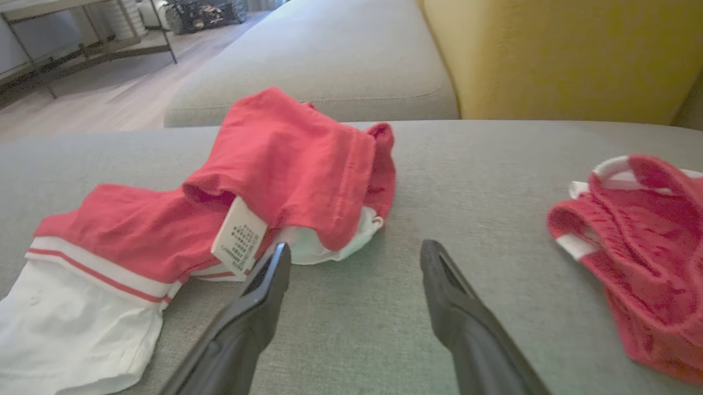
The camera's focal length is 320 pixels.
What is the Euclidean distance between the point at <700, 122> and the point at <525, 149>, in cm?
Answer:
roughly 36.5 centimetres
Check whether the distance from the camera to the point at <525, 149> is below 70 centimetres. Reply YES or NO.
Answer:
YES
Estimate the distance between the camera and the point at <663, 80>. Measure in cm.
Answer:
roughly 44.5 centimetres
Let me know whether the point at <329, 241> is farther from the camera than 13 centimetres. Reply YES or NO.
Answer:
YES
